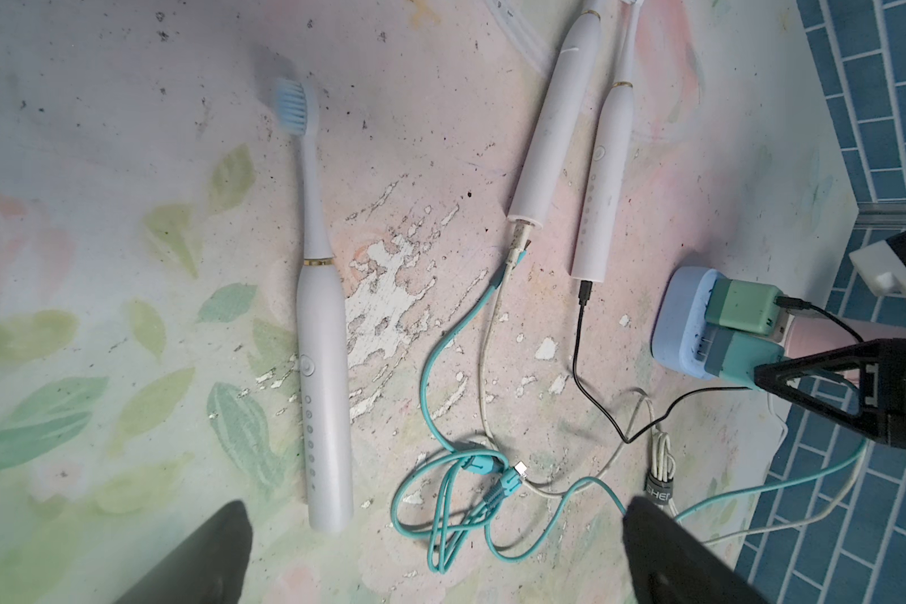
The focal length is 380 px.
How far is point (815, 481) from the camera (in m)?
0.614
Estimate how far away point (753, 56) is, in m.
0.394
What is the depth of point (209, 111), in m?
0.166
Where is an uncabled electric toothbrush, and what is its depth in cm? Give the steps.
Pixel: (321, 315)
Edges: (300, 83), (336, 532)
Span in pixels = √((336 - 300)² + (532 - 83)²) = 450 px
Physical span ≈ 21.0 cm
Depth = focal length · physical span / span in pixels = 380 · 21.0 / 450 = 17.7 cm
